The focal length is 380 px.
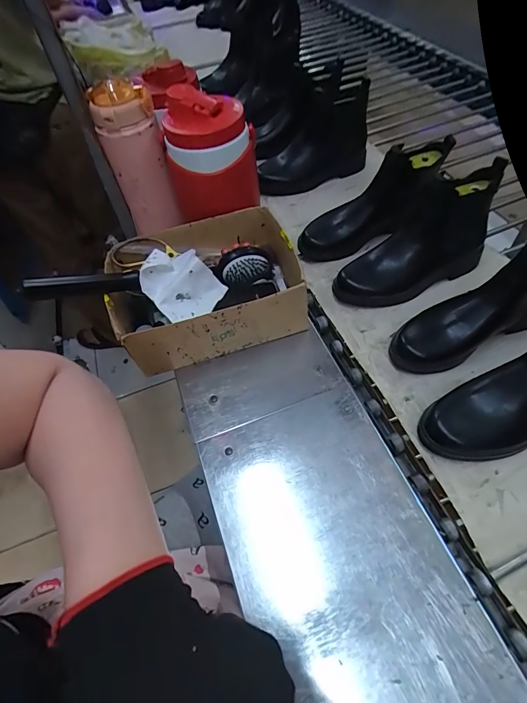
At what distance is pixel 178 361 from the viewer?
0.563 m

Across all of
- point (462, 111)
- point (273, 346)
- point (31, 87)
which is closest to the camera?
point (273, 346)

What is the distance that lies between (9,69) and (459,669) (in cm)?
137.1

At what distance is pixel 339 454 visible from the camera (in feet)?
1.576

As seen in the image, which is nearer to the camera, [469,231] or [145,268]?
[145,268]

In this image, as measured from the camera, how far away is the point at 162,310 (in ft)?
1.739

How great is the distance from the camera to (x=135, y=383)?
1428 millimetres

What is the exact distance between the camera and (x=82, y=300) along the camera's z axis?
4.375ft

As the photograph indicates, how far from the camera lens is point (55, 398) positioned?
27.0 centimetres

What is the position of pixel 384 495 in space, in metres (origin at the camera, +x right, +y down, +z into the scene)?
(0.143, 0.169, 0.447)

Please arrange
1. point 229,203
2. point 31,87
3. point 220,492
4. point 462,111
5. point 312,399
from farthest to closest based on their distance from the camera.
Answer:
point 462,111
point 31,87
point 229,203
point 312,399
point 220,492

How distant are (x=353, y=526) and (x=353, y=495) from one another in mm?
34

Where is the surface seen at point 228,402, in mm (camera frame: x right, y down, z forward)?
(-51, 73, 543)

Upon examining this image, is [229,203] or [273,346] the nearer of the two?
[273,346]

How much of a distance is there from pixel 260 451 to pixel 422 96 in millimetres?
1138

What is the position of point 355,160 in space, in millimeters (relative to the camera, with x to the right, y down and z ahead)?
(206, -426, 847)

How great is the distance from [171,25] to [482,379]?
1718 millimetres

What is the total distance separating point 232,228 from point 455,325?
378 mm

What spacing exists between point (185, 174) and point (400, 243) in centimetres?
36.3

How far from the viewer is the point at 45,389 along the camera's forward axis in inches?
10.56

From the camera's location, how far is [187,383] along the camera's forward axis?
560 millimetres

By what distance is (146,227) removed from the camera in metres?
0.757

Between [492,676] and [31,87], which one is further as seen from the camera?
[31,87]
